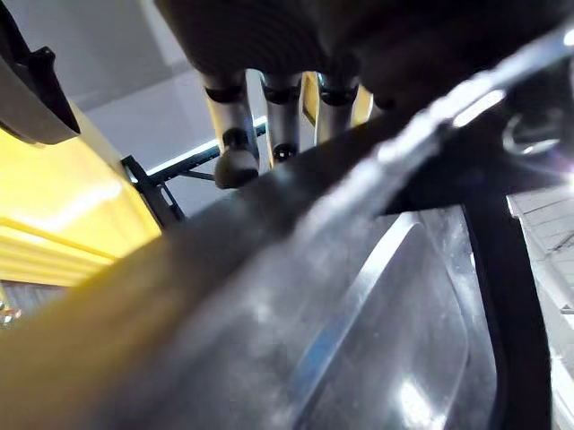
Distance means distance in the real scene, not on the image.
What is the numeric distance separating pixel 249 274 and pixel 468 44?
0.233 ft

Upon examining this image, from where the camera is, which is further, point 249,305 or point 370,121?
point 249,305

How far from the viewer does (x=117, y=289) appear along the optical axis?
8.1cm

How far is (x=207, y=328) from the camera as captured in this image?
0.083m

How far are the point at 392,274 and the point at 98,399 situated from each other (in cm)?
13.1

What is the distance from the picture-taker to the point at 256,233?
0.077m

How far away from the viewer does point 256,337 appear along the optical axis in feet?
0.320

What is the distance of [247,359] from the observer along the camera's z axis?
0.343ft

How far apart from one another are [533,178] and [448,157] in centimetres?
2.2

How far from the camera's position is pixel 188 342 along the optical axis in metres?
0.080

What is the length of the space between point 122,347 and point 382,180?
0.078 meters

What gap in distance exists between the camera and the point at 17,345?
0.255ft

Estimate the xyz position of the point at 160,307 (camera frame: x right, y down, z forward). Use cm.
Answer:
(-3.6, 2.1, 7.6)

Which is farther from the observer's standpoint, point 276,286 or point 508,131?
point 276,286

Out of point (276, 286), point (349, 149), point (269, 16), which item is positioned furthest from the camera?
point (276, 286)

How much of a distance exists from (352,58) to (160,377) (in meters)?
0.087

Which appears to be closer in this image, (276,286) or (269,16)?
(269,16)

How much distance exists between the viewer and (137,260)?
0.082 metres

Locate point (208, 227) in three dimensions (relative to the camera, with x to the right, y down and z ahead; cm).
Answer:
(-2.2, -0.1, 7.5)

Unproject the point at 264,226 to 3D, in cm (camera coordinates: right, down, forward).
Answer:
(-0.8, -0.1, 7.6)

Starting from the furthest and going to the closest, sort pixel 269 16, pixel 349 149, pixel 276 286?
pixel 276 286 → pixel 349 149 → pixel 269 16

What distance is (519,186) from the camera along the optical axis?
0.067 meters
